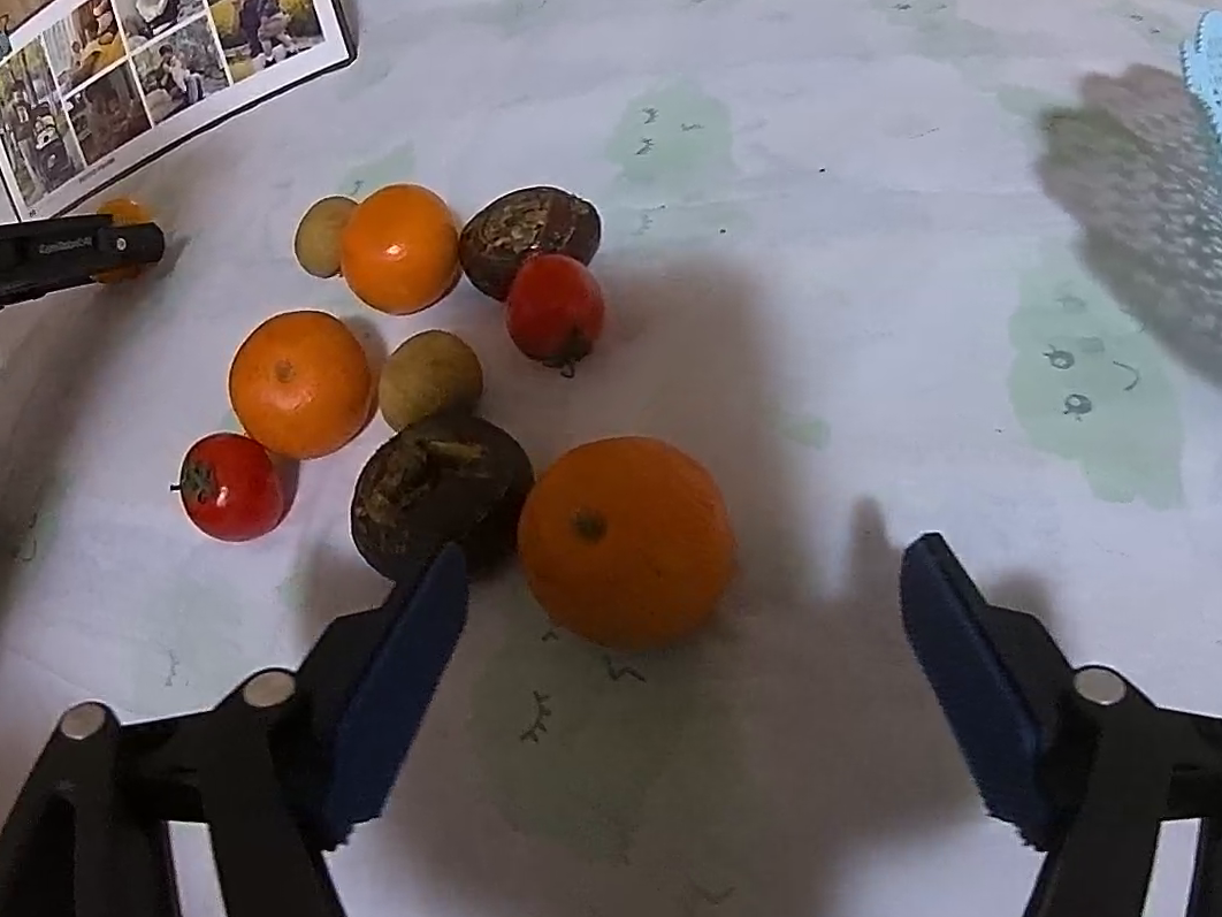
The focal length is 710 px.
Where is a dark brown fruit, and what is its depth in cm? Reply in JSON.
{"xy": [542, 219], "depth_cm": 19.2}
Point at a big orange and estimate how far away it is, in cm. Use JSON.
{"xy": [401, 234], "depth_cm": 19.0}
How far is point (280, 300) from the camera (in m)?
0.225
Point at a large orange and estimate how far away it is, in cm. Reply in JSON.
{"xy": [625, 530], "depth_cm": 11.5}
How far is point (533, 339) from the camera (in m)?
0.172
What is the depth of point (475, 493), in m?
0.138
